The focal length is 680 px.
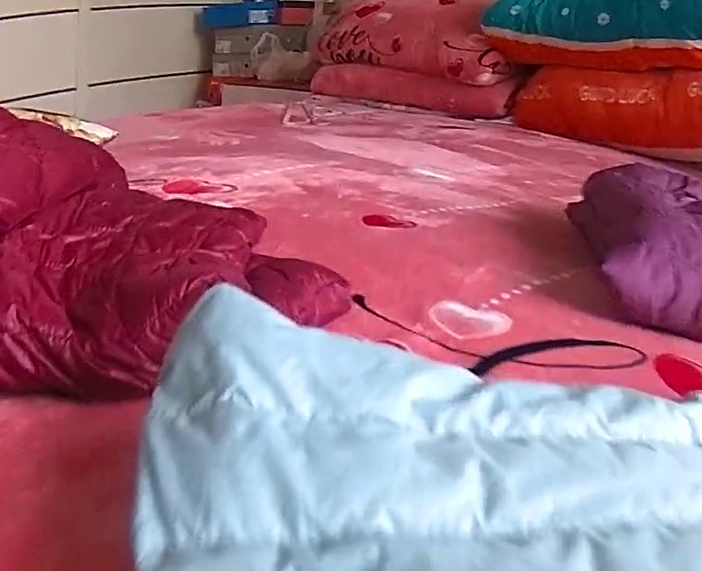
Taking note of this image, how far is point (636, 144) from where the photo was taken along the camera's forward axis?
135.0cm

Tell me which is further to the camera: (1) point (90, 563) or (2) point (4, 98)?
(2) point (4, 98)

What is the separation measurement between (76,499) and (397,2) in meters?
1.75

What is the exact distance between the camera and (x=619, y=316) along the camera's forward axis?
50.4cm

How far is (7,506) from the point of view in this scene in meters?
0.26

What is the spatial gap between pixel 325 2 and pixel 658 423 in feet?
8.13

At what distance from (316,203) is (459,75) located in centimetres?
100.6

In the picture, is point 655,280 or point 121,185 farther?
point 121,185

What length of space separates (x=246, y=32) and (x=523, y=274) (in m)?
2.17

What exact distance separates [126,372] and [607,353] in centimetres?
30.8

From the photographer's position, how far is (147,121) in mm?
1353

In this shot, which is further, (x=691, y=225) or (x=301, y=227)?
(x=301, y=227)

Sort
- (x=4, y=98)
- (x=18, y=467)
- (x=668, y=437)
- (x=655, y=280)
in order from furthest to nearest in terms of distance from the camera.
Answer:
(x=4, y=98), (x=655, y=280), (x=18, y=467), (x=668, y=437)

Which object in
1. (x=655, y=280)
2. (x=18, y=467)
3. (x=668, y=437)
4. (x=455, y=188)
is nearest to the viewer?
(x=668, y=437)

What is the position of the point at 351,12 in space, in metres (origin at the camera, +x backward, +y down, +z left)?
(-1.852, -0.785, 0.025)

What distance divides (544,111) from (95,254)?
1.30m

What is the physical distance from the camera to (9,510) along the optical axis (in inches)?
10.00

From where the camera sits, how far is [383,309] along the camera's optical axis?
479 millimetres

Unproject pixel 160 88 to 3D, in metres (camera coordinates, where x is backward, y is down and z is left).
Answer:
(-2.598, -0.807, 0.772)

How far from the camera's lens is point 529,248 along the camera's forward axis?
0.64 metres

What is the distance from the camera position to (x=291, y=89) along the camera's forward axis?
2202 mm

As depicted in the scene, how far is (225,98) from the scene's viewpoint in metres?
2.46

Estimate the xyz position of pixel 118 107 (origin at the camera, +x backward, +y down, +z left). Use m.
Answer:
(-2.479, -0.711, 0.902)
